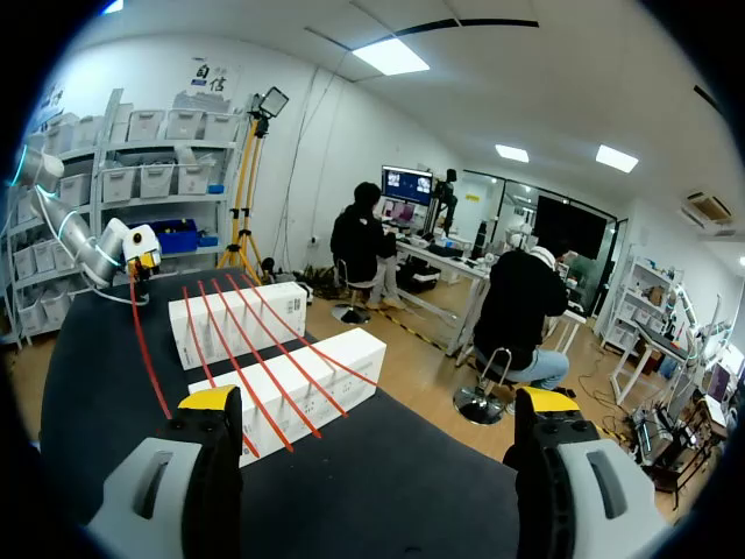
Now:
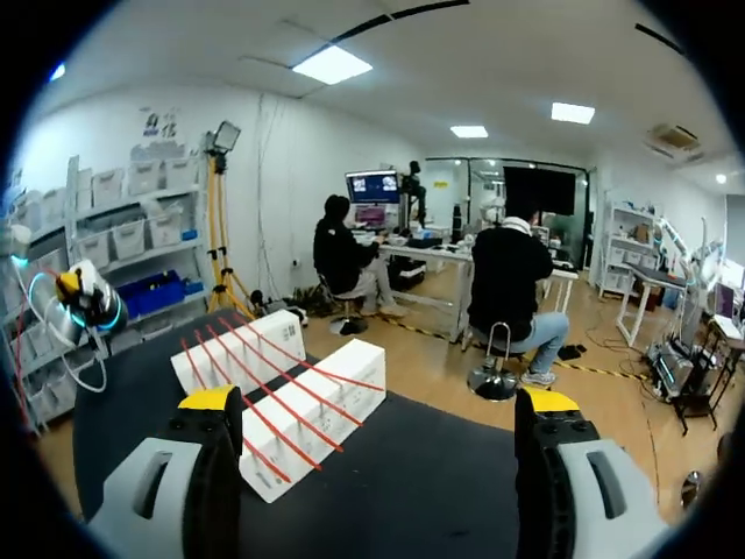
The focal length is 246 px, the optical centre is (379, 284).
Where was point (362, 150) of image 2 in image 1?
[404, 147]
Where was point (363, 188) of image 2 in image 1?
[397, 183]
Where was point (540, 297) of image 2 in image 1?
[544, 333]
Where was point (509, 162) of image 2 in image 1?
[544, 192]
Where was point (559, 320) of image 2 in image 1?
[559, 360]
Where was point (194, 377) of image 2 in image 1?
[188, 328]
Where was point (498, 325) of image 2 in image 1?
[501, 350]
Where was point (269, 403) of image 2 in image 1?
[257, 371]
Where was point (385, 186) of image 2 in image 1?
[419, 187]
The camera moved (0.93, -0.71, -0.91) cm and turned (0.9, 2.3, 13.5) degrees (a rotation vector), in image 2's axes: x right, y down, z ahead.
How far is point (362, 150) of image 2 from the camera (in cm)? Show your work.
In image 1: (404, 147)
Lens distortion: too large to triangulate
Estimated depth ≈ 374.7 cm
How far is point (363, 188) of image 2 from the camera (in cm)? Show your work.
In image 1: (397, 183)
Lens distortion: small
Corrected for the turn = (397, 183) rotated by (-0.9, -2.3, -13.5) degrees = (364, 187)
Parallax in x = 364 - 363 = 1 px, too small to triangulate
Estimated depth ≈ 248.1 cm
